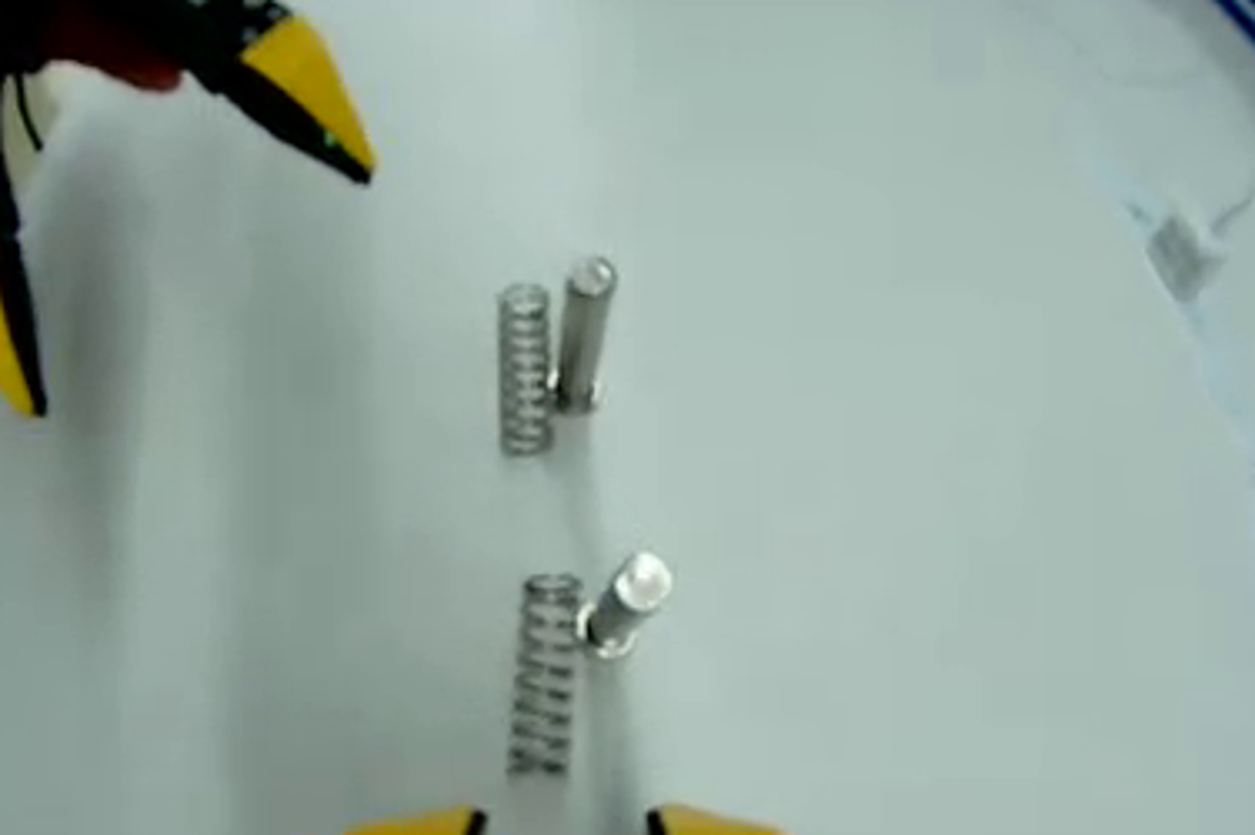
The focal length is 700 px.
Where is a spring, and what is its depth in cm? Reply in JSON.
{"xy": [545, 666], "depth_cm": 18.2}
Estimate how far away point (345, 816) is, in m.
0.16
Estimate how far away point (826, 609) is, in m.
0.19
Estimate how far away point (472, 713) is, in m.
0.18
